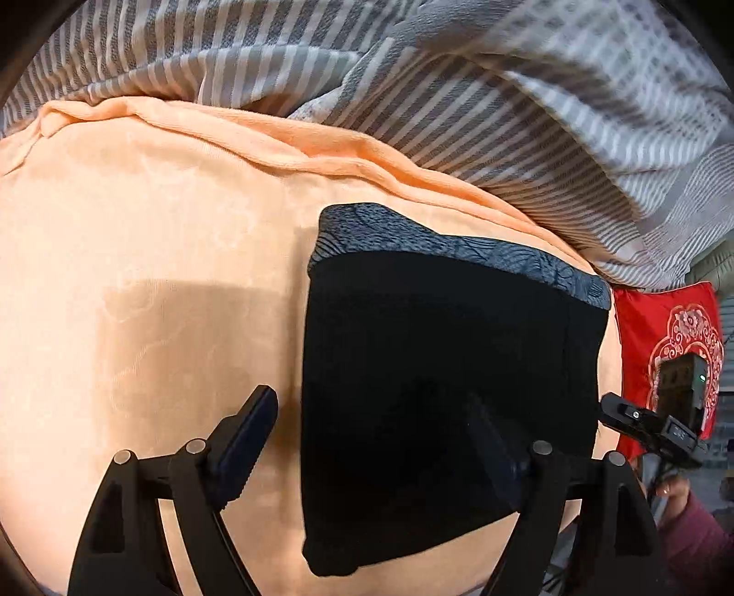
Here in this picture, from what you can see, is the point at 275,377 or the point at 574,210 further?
the point at 574,210

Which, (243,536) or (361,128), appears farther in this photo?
(361,128)

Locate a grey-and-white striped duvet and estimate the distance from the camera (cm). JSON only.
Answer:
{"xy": [413, 92], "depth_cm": 14.3}

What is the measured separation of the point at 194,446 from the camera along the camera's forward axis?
67 mm

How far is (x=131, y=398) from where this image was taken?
4.31 inches

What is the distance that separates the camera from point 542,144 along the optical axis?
0.16 metres

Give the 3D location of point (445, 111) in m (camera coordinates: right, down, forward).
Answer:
(0.056, -0.140, 0.157)

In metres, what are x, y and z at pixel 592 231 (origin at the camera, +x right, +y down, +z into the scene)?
(0.274, -0.095, 0.249)

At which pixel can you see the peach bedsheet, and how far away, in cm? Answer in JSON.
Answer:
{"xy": [138, 275], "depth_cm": 12.2}

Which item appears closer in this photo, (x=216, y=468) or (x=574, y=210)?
(x=216, y=468)

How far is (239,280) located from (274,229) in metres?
0.04

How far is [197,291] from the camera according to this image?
14.1 centimetres

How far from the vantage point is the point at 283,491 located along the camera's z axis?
0.486 ft

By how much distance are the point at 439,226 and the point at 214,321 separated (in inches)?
7.56

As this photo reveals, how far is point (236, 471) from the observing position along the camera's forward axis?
0.07 m

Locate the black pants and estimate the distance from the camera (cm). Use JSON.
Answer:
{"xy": [436, 367], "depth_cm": 13.2}

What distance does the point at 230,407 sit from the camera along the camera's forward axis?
14.2 centimetres

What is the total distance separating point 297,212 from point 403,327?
0.369 ft

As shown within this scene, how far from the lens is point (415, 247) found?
14.2 cm

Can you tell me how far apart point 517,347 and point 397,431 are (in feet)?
0.28

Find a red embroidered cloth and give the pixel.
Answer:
(665, 330)

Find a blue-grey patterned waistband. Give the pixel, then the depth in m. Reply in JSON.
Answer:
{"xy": [459, 248], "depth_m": 0.147}
